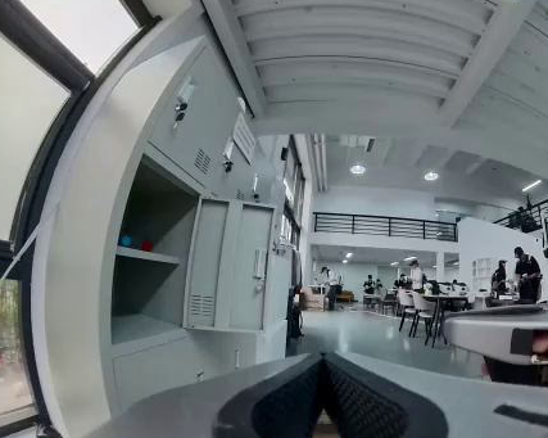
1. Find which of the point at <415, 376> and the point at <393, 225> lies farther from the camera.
point at <393, 225>
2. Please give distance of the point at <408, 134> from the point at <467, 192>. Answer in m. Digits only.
5.60
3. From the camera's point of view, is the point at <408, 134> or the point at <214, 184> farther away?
point at <408, 134>
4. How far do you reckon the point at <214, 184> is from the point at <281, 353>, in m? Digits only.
1.34
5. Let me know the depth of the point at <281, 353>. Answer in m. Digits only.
1.30
